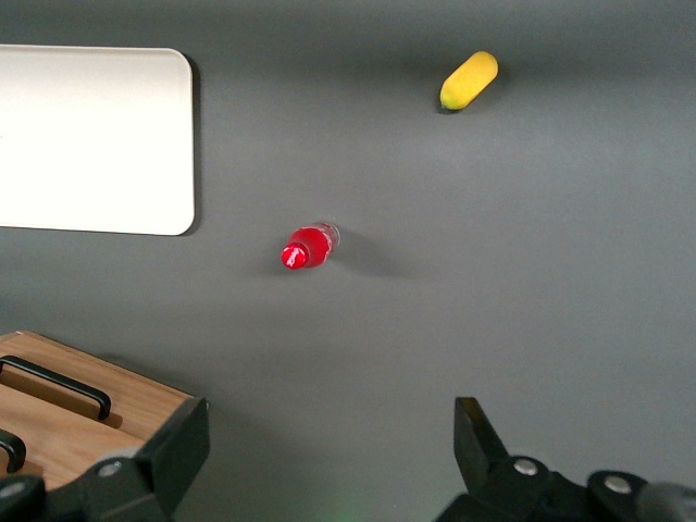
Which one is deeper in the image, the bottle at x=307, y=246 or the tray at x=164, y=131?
The tray sits farther back.
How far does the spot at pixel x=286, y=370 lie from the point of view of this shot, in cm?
Its depth is about 66.3 cm.
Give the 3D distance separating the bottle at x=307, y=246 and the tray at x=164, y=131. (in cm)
About 32.5 cm, straight-line.
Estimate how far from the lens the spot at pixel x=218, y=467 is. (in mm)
701 mm or so.
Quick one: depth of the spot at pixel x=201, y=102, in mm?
About 605 mm from the camera.
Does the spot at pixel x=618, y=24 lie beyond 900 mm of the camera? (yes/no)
no
